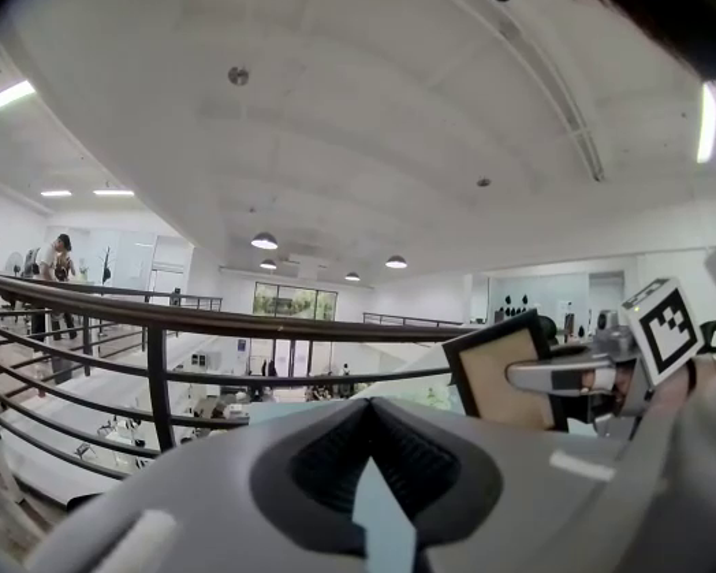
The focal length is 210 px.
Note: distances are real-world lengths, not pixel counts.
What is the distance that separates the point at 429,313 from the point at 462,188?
9.701 ft

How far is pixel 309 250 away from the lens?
18.968 feet

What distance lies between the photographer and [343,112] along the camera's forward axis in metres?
2.183

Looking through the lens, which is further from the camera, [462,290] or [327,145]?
[462,290]

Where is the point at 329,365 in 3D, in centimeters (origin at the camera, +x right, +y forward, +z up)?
(-91.0, 629.7, -255.8)

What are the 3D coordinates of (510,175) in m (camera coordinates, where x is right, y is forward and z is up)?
(2.445, 2.654, 1.824)

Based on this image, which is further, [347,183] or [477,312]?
[477,312]

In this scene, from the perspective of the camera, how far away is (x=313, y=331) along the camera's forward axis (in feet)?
2.291

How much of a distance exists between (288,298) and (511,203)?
19.884 feet

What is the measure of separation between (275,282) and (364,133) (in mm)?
4813

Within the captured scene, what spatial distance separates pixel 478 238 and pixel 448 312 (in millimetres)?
1787

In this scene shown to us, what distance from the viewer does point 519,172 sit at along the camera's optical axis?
2.555 m

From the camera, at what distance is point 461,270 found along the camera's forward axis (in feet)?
13.154

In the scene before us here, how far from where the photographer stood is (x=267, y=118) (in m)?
2.203

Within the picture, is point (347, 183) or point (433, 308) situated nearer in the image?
point (347, 183)

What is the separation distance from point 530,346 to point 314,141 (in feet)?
11.072

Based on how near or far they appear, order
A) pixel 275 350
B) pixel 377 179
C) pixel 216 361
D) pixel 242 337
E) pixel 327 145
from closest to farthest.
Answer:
pixel 242 337
pixel 327 145
pixel 377 179
pixel 216 361
pixel 275 350

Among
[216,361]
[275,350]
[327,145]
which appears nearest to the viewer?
[327,145]

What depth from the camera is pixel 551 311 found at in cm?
341.0

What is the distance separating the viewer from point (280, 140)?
2.574 meters

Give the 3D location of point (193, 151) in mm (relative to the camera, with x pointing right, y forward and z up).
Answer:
(-2324, 2166, 1951)

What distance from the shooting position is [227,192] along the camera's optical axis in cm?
347.7

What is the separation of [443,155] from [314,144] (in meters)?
1.886
